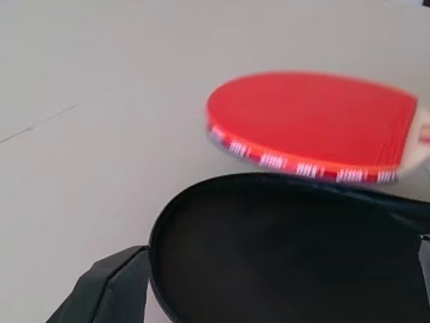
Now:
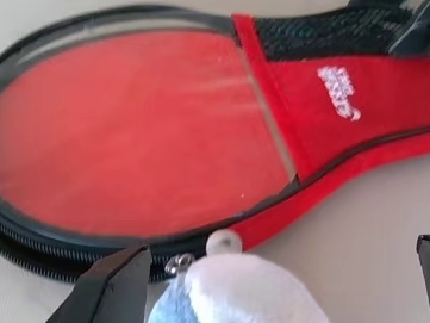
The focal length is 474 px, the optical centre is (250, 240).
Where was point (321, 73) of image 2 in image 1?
out of view
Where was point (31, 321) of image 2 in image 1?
out of view
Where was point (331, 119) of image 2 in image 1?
out of view
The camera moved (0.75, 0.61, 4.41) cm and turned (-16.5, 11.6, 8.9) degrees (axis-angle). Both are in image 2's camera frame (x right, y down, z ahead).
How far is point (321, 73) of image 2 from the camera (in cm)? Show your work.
Same point in image 1: out of view, so can't triangulate
Estimated depth ≈ 27.7 cm
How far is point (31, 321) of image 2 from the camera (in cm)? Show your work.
Same point in image 1: out of view, so can't triangulate
Estimated depth ≈ 20.2 cm
